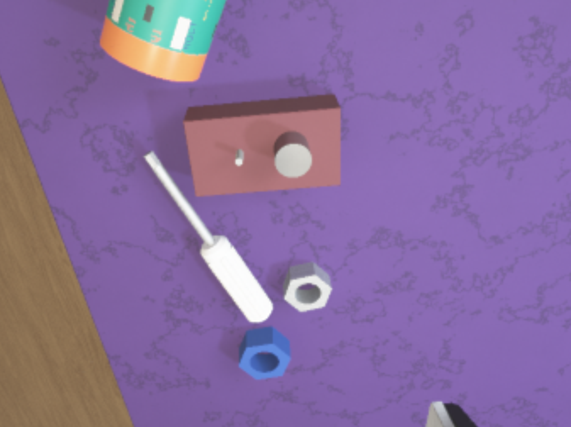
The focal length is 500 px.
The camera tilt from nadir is 31 deg.
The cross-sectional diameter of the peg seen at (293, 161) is 2.1 centimetres.
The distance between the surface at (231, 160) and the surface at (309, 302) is 13.9 centimetres.
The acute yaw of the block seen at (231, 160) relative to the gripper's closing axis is 6 deg.
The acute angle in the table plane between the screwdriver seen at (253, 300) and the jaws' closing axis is 60 deg.
